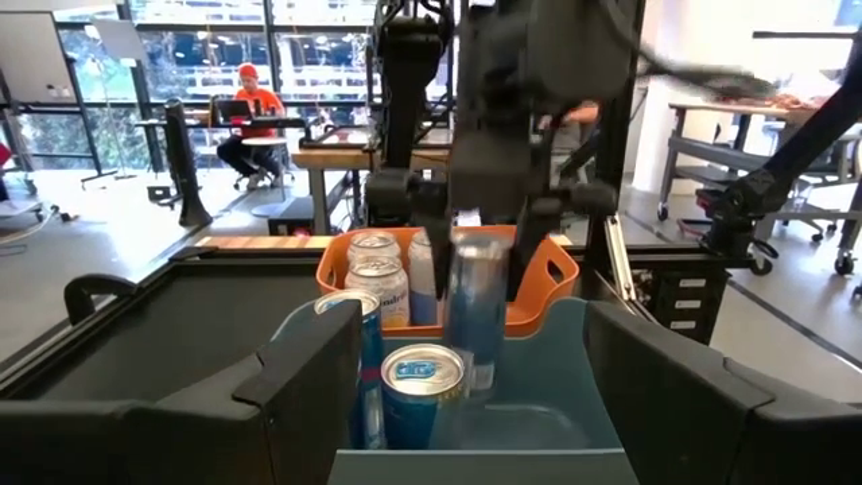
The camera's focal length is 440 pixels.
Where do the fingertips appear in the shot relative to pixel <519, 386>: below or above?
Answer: above
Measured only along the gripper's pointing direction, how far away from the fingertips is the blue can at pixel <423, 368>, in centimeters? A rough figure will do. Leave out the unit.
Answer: 14
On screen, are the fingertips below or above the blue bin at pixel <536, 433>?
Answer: above
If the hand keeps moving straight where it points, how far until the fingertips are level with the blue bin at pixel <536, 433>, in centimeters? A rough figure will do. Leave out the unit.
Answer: 22
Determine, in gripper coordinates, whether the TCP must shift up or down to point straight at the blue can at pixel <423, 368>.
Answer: down
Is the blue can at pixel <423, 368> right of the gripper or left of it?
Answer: left
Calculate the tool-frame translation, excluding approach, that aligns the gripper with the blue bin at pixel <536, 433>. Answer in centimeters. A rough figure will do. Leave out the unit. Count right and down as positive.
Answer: 8, 24
